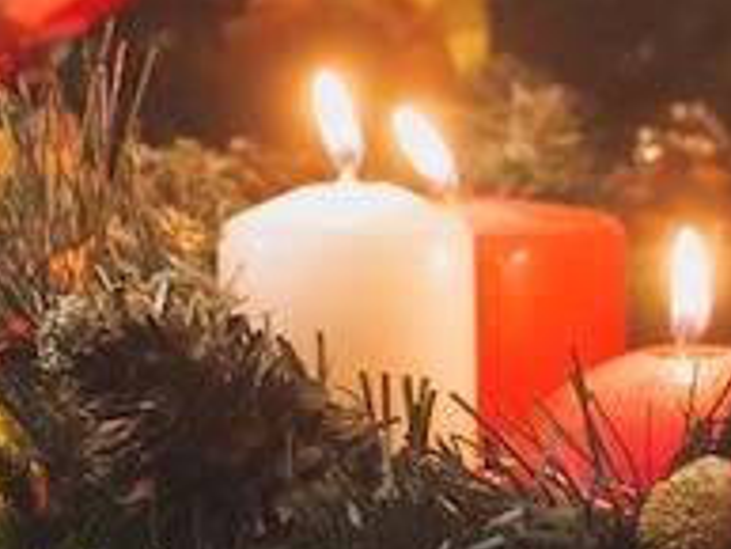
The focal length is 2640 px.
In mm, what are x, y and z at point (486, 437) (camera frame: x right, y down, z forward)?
(33, 44, 723)

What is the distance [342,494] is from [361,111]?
0.46m

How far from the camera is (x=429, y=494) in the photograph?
0.67 metres

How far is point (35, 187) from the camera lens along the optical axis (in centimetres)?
78

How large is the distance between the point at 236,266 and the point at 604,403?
0.38ft

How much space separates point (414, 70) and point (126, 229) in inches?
14.5

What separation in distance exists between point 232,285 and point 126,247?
0.04 metres

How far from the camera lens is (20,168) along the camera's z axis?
0.78m

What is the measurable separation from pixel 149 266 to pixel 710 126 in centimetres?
38

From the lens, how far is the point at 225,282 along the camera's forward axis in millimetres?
786

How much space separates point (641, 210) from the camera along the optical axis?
3.48 feet

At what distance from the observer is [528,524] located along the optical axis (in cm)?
66

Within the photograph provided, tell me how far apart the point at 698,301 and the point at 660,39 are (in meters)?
0.47

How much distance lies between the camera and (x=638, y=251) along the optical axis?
1040 millimetres

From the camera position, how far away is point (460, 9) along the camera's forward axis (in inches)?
48.9

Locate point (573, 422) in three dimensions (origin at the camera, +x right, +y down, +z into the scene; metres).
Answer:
(0.06, 0.04, 0.79)

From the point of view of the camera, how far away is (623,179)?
106 centimetres

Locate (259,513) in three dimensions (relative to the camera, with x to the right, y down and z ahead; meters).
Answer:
(-0.03, 0.06, 0.68)
